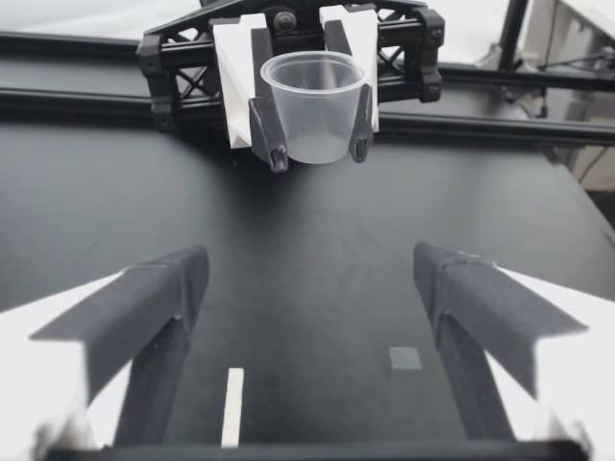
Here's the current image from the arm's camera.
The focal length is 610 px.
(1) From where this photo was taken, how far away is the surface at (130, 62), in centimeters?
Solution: About 73.6 cm.
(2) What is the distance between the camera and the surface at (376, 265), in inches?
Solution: Around 18.1 in.
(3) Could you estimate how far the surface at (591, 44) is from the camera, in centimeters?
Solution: The camera is 120.1 cm from the surface at (591, 44).
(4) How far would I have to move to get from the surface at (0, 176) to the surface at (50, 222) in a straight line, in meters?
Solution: Just about 0.086 m.
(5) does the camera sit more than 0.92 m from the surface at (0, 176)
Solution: no
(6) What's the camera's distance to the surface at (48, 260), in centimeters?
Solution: Roughly 43.2 cm from the viewpoint.
